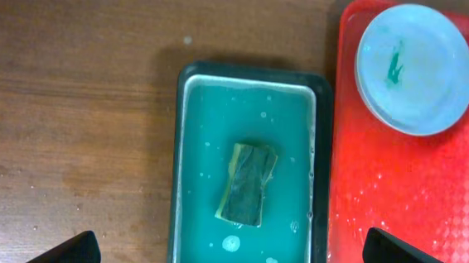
Prompt: from the fingertips, is the tray at (413, 184) under 80 centimetres away
(Y/N)
Response: Y

